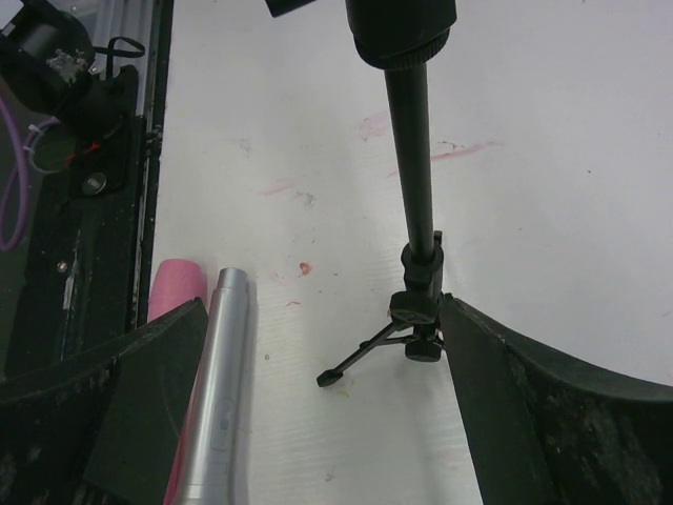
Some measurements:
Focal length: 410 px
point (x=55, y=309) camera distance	0.414 metres
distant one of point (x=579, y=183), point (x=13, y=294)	Point (x=13, y=294)
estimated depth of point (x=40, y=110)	0.425 metres
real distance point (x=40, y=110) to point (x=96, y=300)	0.208 metres
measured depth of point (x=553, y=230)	0.355 metres
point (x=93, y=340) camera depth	0.393 metres
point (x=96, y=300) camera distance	0.411 metres
